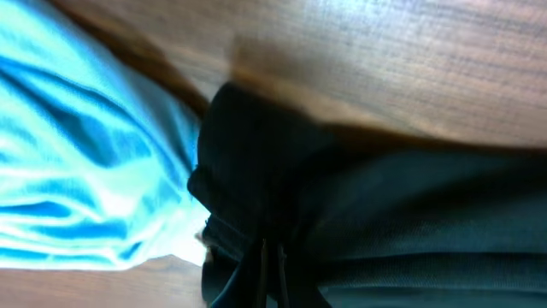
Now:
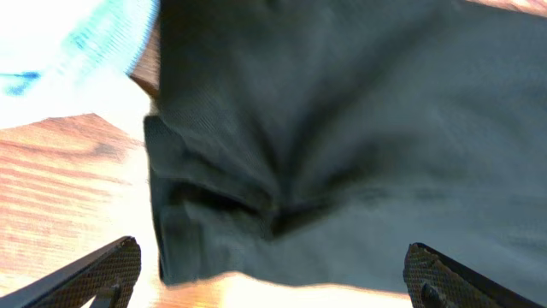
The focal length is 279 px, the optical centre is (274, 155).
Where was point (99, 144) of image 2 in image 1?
[170, 265]
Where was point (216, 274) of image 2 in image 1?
out of view
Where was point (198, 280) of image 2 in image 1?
out of view
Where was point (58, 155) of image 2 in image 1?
[141, 268]
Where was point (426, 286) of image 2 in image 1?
on the gripper
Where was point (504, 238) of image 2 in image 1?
out of view
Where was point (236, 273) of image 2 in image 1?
out of view
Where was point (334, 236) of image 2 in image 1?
out of view
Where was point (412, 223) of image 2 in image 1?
out of view
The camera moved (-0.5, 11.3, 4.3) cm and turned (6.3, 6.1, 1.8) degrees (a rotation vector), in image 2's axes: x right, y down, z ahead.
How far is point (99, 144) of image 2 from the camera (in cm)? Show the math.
In image 1: (170, 265)
Lens distortion: small
Corrected for the turn = (170, 265) rotated by (-6.3, -6.1, -1.8) degrees = (132, 313)
Disparity in y = 313 − 144 = 169 px
Pixels from centre = 313 − 155 = 158 px
Depth = (focal length × move down − pixels from centre × move ahead) ÷ disparity = (279 × 11.3 − 158 × 4.3) ÷ 169 = (3152.7 − 679.4) ÷ 169 = 2473.3 ÷ 169 = 14.6 cm
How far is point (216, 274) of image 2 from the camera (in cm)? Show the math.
In image 1: out of view, so can't triangulate
Depth by eye ≈ 20.2 cm
